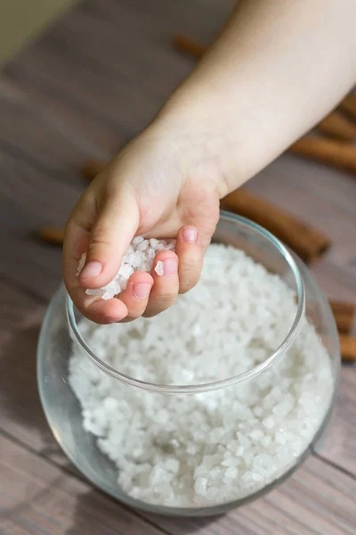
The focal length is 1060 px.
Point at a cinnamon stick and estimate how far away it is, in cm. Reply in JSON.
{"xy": [279, 224], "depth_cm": 59.1}
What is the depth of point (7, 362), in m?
0.55
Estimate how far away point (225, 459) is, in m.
0.45
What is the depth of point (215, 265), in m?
0.51
